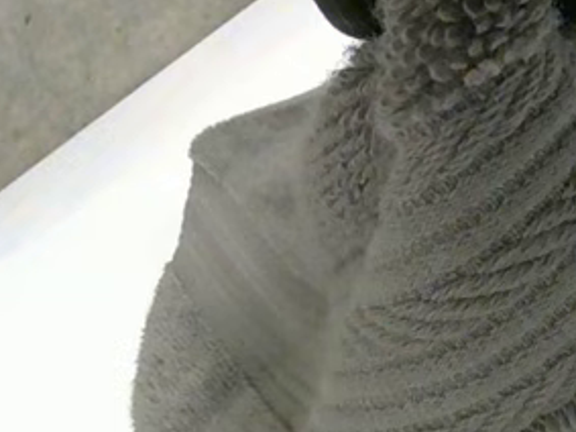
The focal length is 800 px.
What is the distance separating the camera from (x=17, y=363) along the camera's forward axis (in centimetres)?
45.0

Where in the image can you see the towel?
[538,296]

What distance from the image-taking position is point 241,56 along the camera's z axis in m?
0.63

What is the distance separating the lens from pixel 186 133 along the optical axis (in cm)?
56.8

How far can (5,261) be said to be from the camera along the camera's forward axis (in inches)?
22.42

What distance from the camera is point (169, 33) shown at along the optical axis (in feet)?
2.31

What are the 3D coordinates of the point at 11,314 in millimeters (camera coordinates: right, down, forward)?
(-161, 56, 500)

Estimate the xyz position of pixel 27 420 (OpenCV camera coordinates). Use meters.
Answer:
(-0.121, 0.095, 0.404)

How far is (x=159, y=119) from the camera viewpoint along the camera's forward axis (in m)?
0.62

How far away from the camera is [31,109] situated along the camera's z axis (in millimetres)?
687

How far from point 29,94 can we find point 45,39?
48mm

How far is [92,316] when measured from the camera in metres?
0.44

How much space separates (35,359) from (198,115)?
0.21 meters
